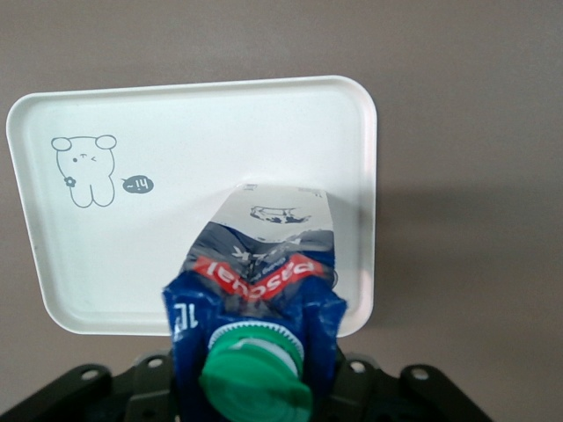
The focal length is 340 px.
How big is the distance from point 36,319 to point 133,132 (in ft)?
0.715

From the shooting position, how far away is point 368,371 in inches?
4.47

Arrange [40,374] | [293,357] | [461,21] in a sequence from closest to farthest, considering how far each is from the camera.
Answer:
1. [293,357]
2. [461,21]
3. [40,374]

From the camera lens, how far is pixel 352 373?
111 mm

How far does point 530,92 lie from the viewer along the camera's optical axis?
25.6cm

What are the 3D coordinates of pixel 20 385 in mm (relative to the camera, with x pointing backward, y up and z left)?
(-356, -183, 277)

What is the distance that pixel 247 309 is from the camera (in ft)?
0.335

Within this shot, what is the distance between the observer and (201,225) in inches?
11.71

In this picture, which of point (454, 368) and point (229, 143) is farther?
point (454, 368)

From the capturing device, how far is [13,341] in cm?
34.5

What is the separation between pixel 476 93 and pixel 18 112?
0.372m

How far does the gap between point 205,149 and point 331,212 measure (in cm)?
11.7

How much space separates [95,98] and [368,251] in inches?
10.34

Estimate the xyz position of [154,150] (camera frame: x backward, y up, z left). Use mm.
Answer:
(-287, 52, 109)

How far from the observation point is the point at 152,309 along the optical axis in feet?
1.049

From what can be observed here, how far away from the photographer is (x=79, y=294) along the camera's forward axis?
12.73 inches
